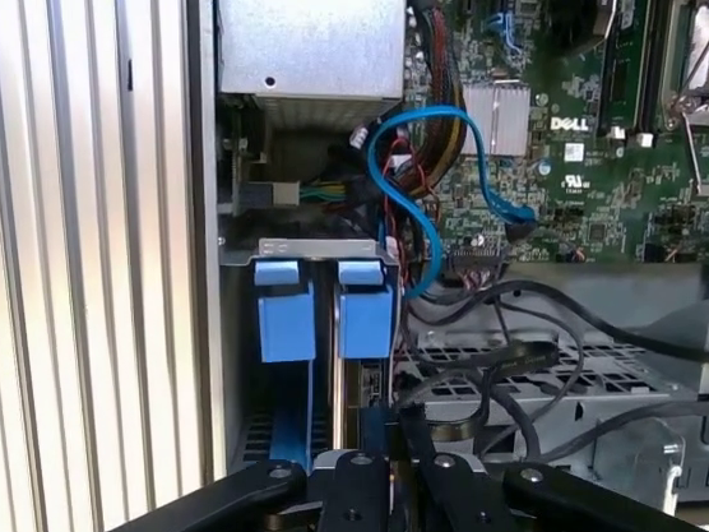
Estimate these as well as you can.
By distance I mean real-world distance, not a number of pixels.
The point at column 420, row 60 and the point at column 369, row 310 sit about 179 millimeters from each other.
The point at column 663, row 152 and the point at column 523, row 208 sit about 107 millimeters from each other.
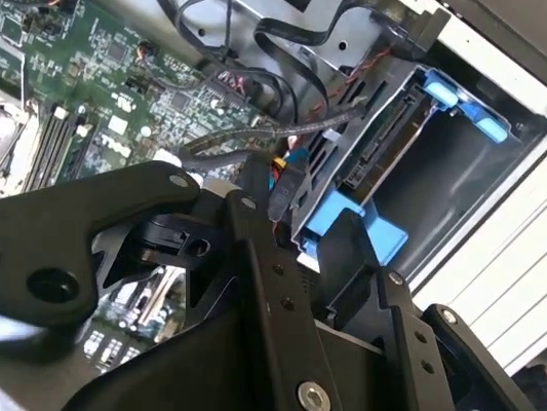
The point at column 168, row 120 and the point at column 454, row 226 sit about 242 millimeters from each other.
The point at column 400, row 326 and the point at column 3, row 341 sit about 79 millimeters from each other.
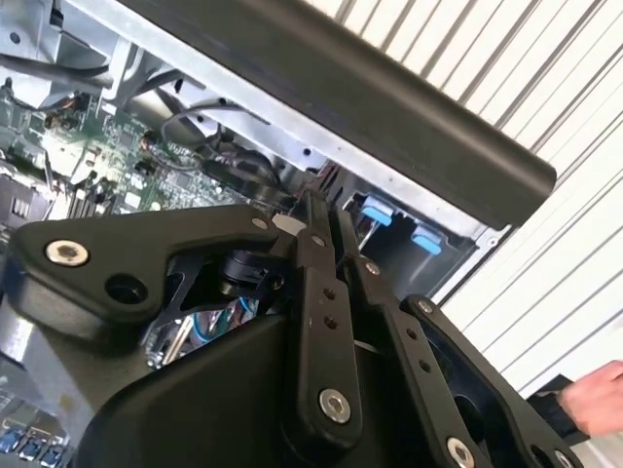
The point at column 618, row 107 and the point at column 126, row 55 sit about 349 millimeters from each other.
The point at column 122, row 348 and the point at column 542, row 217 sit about 376 millimeters from each other.
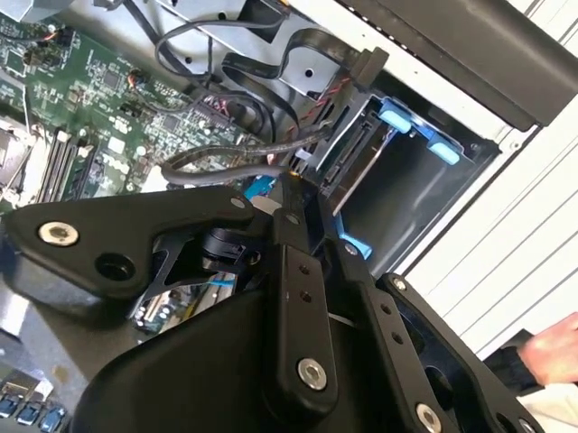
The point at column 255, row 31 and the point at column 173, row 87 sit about 126 millimeters from each other.
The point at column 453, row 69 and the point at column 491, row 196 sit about 241 millimeters from each other.
